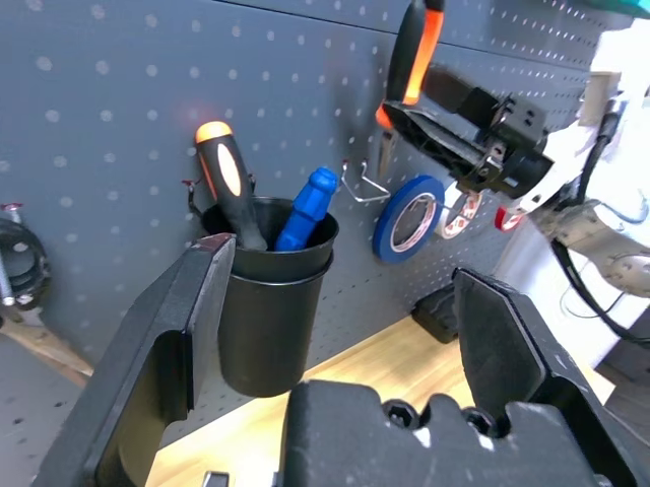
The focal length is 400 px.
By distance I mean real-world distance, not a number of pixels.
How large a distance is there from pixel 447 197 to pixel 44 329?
1.438ft

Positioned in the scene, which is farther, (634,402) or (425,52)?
(634,402)

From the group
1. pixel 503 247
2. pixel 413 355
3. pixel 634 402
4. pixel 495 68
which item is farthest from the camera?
pixel 634 402

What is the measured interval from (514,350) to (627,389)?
193.5 centimetres

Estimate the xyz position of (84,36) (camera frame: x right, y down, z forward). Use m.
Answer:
(-0.113, -0.100, 0.190)

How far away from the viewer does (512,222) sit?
0.616 meters

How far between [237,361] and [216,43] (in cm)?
19.5

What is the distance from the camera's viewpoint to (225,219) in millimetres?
259

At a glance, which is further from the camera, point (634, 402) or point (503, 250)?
point (634, 402)

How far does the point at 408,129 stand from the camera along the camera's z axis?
0.300 m

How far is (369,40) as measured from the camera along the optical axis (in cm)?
30.3

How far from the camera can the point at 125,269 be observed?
10.74 inches

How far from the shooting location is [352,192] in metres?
0.392

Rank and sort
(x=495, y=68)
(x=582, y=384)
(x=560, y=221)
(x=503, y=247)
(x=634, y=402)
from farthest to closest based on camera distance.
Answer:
(x=634, y=402) > (x=503, y=247) > (x=495, y=68) > (x=560, y=221) > (x=582, y=384)

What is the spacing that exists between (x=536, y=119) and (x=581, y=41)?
1.230ft

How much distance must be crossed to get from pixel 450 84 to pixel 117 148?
245 millimetres

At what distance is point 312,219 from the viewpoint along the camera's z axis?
259 mm

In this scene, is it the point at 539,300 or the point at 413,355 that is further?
the point at 539,300

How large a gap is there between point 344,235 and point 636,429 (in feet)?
5.192

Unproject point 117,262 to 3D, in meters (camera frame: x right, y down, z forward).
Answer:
(-0.137, 0.012, 0.266)

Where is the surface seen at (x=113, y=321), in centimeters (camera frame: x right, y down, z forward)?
(-15.2, 5.5, 28.9)

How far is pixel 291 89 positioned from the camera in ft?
0.927

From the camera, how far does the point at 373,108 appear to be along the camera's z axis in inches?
13.64
